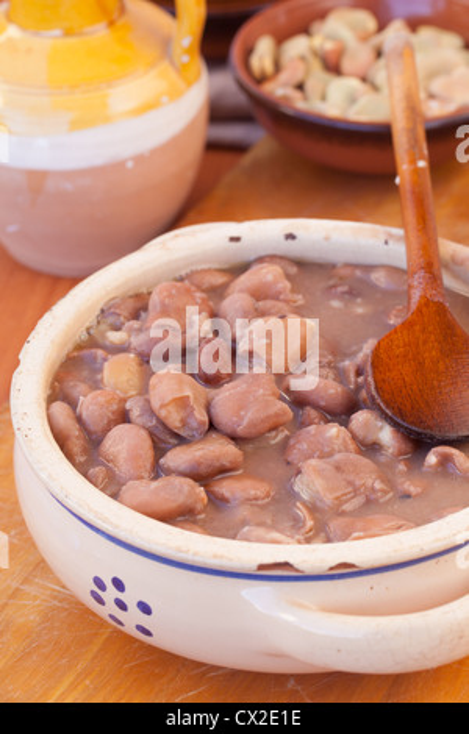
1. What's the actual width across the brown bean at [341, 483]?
Approx. 1.7 centimetres
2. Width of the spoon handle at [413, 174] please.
Approx. 1.1 centimetres
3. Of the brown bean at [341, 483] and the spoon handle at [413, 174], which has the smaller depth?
The brown bean
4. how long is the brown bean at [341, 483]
Approx. 2.7 centimetres
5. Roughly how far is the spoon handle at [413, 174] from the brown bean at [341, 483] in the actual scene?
Approx. 13.3 centimetres
